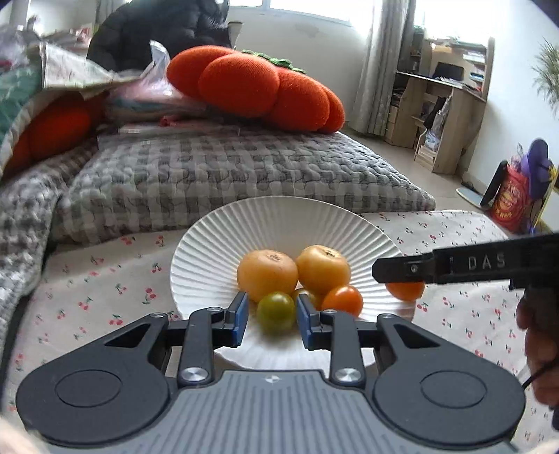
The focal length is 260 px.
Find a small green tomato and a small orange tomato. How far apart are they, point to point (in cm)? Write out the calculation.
Small green tomato: pixel (276, 311), depth ≈ 17.9 cm
Small orange tomato: pixel (342, 300), depth ≈ 18.7 cm
Gap in the image plane ≈ 5.0 cm
Depth gap = 18.7 − 17.9 = 0.8 cm
Straight-line distance = √(gap in the image plane² + depth gap²) = √(5.0² + 0.8²) = 5.1 cm
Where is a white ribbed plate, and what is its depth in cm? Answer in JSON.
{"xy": [280, 224], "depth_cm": 28.4}
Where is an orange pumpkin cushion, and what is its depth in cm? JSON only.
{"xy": [252, 91], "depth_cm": 34.9}
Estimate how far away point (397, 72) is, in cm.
172.6
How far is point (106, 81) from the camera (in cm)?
34.5
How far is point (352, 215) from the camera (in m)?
0.28
